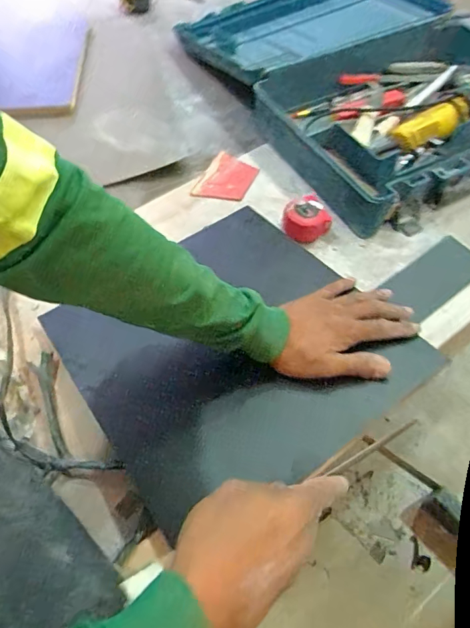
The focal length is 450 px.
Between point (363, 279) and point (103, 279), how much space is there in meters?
0.405

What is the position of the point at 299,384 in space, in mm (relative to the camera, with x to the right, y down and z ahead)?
(74, 80, 516)

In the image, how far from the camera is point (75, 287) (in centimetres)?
39.1

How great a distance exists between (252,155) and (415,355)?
47.0 centimetres

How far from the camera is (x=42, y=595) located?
33.8 centimetres

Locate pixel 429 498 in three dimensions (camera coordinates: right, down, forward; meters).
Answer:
(0.359, 0.340, 0.839)

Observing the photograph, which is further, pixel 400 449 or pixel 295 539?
pixel 400 449

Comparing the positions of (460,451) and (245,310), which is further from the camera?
(460,451)

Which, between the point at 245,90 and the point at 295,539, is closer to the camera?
the point at 295,539

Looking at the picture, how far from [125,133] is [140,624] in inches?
30.25

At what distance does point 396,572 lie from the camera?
777 millimetres

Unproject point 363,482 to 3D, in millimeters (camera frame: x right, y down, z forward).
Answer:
(245, 320, 867)

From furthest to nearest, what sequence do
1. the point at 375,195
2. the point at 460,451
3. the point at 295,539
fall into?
the point at 460,451 > the point at 375,195 > the point at 295,539

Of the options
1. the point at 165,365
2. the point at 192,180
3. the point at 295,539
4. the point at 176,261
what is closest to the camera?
the point at 295,539

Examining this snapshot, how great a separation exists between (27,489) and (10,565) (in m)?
0.074

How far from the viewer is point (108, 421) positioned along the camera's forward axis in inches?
19.89

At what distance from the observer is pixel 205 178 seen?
778 millimetres

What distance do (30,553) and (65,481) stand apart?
15.9 cm

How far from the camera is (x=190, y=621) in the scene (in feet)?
0.795

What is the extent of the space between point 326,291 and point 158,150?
0.417m

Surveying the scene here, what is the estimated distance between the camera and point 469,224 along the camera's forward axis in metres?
0.726

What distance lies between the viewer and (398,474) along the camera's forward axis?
87.5cm

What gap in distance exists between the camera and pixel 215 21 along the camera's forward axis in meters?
1.000
